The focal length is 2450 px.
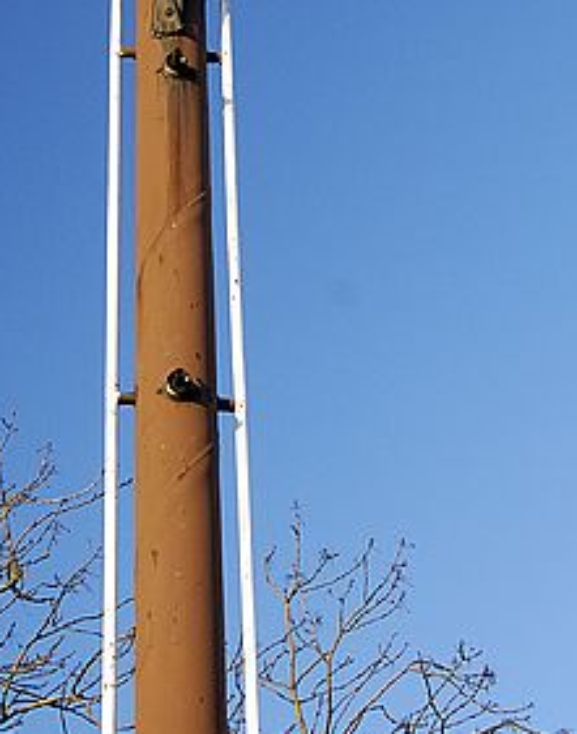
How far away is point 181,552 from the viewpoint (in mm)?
5718

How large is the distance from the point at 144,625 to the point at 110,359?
0.73 metres

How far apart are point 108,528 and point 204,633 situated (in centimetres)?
36

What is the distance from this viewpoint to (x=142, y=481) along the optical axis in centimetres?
584

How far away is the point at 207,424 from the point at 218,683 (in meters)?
0.63

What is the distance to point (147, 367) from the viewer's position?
595cm

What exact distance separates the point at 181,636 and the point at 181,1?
1720 mm

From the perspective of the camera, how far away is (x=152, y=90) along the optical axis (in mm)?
6269

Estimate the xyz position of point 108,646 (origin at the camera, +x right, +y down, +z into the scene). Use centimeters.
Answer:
(-42, 65, 575)

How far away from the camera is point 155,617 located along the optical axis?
5.66 m

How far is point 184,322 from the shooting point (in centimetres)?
596

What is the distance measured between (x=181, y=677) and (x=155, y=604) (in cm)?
18

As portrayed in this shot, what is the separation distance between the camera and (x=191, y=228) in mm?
6093

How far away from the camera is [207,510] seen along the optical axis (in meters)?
5.80

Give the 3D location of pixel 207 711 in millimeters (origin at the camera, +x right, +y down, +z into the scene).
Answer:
(-183, 778, 5599)

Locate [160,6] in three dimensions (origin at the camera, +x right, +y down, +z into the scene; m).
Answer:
(-0.33, -0.94, 6.32)

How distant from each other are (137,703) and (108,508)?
0.46 metres

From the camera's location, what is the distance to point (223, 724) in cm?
564
